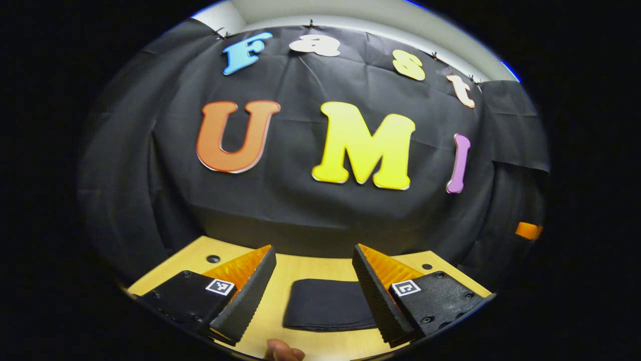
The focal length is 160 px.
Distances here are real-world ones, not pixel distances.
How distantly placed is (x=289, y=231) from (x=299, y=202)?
0.387ft

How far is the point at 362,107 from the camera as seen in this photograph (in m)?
0.45

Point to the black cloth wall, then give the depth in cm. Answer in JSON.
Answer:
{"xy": [300, 210], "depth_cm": 47.7}

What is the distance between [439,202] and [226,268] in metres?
0.67

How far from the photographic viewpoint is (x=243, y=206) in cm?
47.0

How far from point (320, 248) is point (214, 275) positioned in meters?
0.49

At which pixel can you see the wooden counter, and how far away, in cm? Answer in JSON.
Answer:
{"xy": [300, 265], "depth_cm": 50.5}

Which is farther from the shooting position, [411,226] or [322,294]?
[411,226]

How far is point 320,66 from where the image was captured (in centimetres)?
44.4

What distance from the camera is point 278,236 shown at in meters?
0.49

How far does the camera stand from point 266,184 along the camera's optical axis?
468mm

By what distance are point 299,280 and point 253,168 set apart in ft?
1.40

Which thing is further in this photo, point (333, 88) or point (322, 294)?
point (333, 88)

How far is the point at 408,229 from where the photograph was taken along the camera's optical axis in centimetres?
51.7

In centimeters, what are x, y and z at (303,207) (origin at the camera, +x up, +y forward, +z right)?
(-8.4, 47.6, -4.8)

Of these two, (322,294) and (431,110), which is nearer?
(322,294)

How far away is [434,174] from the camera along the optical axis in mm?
476

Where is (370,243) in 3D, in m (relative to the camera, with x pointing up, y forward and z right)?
(-0.245, 0.515, 0.181)

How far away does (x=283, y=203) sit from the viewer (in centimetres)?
47.4
